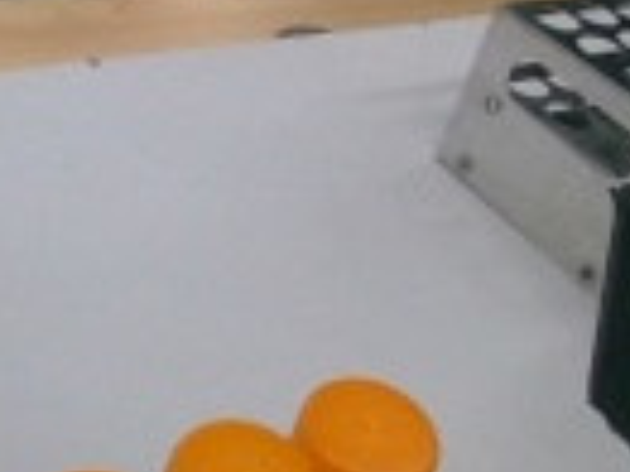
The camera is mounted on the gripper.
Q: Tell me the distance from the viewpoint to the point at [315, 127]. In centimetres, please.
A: 45.9
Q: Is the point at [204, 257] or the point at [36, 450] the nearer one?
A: point at [36, 450]
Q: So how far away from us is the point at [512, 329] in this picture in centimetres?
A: 38.5
